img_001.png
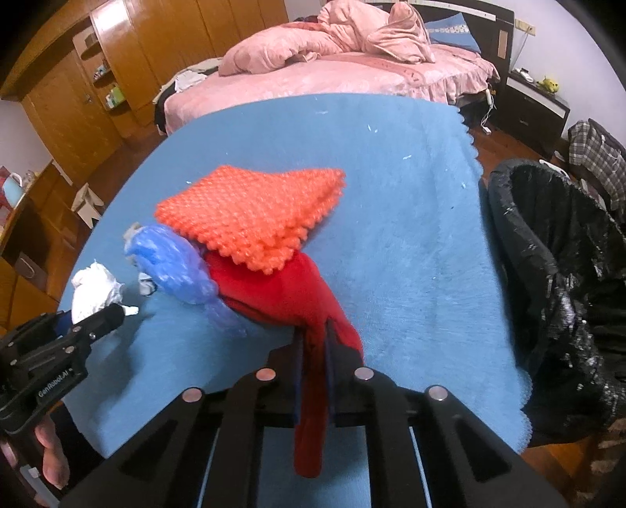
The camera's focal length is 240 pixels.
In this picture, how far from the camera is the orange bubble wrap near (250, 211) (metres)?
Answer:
Approx. 0.15 metres.
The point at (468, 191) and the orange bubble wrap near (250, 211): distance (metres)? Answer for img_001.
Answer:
Approx. 0.21 metres.
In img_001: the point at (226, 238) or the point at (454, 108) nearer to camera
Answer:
The point at (226, 238).
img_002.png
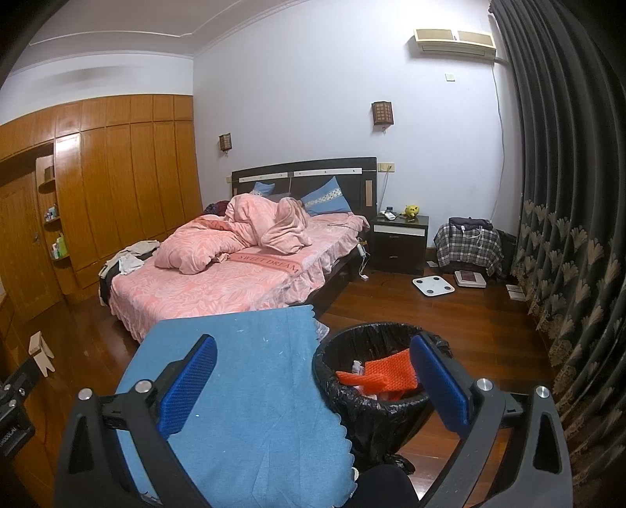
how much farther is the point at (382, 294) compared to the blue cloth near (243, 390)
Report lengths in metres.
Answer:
Approx. 1.32 metres.
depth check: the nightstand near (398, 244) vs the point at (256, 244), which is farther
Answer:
The nightstand near (398, 244).
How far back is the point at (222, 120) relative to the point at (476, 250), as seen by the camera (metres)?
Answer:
Approx. 1.07 metres.
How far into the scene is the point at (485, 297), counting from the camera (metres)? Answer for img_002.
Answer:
Approx. 1.55 metres.
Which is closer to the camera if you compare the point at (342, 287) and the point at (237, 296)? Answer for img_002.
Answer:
The point at (237, 296).
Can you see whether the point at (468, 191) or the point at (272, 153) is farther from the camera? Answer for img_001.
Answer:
The point at (272, 153).
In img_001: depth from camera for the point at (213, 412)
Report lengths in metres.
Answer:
Approx. 0.06 metres.
